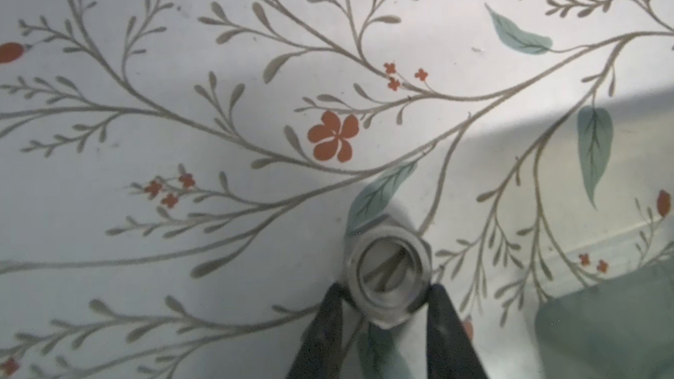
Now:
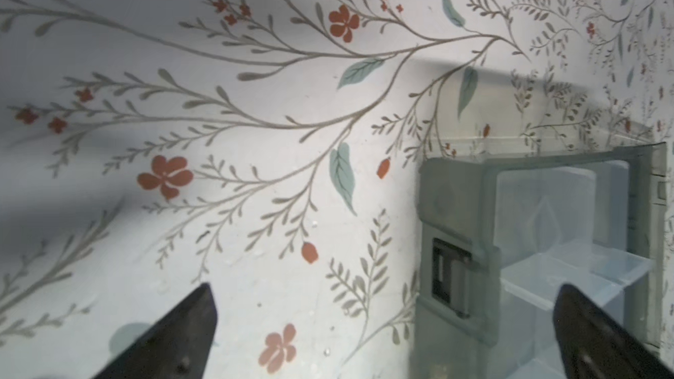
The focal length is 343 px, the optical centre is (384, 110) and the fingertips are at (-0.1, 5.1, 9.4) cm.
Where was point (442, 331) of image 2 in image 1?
out of view
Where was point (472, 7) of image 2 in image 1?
[559, 12]
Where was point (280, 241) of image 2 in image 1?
out of view
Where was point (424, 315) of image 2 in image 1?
out of view
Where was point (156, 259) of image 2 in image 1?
out of view
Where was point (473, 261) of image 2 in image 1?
out of view
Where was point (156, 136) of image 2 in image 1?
out of view
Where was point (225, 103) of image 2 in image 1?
[182, 317]
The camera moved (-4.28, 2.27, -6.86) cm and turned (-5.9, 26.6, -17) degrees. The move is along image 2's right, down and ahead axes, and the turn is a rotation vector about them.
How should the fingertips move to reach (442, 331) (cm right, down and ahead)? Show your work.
In image 1: out of view, so can't triangulate
Depth ≈ 16.4 cm
Right of the camera ≈ 2.8 cm
Down from the camera ≈ 9.9 cm
Offset = (right, down, depth) - fingertips = (2.8, 9.9, 16.4) - (-0.1, 5.1, 9.4) = (2.9, 4.8, 7.0) cm
Is that point where the fingertips would close? no
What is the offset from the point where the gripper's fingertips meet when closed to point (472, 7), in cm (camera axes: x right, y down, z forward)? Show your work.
In image 1: (559, 12)
Lens distortion: small
Without the rotation = (559, 12) rotated by (5.9, -26.6, 17) degrees = (414, 16)
Disparity in x = 414 - 472 = -58 px
Pixels from centre = 414 - 384 = 30 px
Depth = (focal length · move right - pixels from centre · move ahead) / disparity = (343 · (-4.28) - 30 · (-6.86)) / (-58) = (-1468.04 - (-205.8)) / (-58) = -1262.24 / (-58) = 21.8 cm
Right of the camera ≈ 5.6 cm
Down from the camera ≈ -6.1 cm
Offset = (right, down, depth) - fingertips = (5.6, -6.1, 21.8) - (-0.1, 5.1, 9.4) = (5.7, -11.2, 12.4) cm
Is that point where the fingertips would close? no
